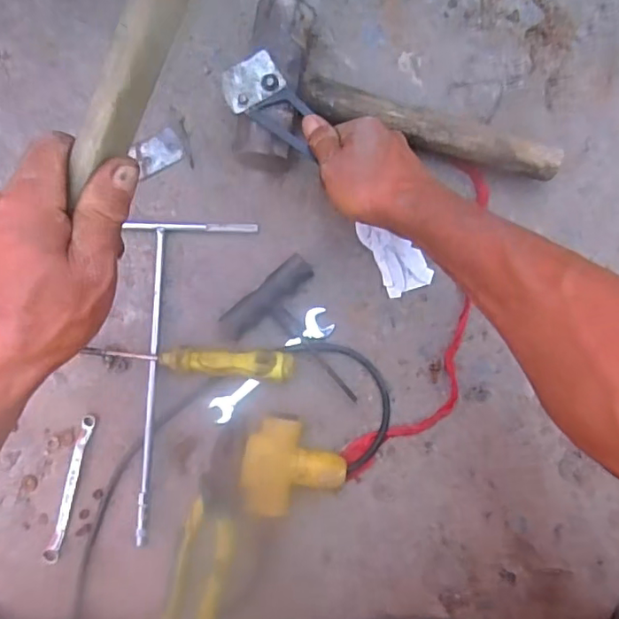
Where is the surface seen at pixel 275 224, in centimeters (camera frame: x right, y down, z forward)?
(-3.2, -8.0, 51.9)

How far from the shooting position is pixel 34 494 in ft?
1.72

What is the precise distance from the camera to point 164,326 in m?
0.52

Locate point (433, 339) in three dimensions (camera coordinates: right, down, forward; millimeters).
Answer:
(115, 28, 511)

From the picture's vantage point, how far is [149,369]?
0.52 m

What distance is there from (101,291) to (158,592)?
0.36 metres

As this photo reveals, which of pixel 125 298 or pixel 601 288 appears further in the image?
pixel 125 298

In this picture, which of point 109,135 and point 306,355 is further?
point 306,355

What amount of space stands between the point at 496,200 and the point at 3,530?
0.56 m

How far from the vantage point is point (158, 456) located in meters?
0.52

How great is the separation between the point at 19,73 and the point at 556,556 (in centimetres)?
68.0

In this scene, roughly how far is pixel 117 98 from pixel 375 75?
32.5 centimetres

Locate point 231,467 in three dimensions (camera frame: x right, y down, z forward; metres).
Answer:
(-0.072, 0.146, 0.515)

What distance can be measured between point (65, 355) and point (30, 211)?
73 millimetres

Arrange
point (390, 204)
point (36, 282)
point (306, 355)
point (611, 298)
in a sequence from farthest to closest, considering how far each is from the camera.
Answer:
point (306, 355), point (390, 204), point (611, 298), point (36, 282)

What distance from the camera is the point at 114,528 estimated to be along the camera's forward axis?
51.9 cm

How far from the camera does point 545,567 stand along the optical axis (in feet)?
1.66

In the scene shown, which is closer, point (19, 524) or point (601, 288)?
point (601, 288)

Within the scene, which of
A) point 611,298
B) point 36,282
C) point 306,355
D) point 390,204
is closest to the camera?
point 36,282

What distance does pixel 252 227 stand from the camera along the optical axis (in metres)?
0.51

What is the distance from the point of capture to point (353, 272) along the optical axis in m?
0.52

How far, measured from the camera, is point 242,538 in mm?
514

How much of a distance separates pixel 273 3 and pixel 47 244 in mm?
327
